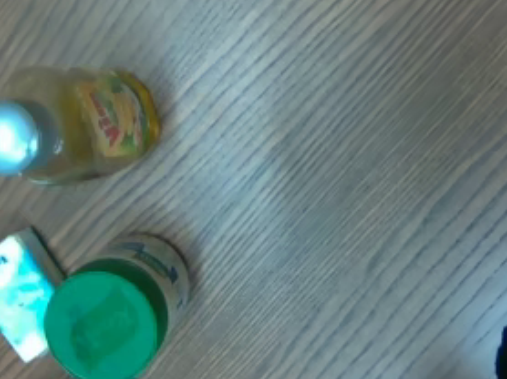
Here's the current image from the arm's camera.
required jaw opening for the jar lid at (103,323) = 6.4 cm.
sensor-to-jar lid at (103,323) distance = 32.4 cm.
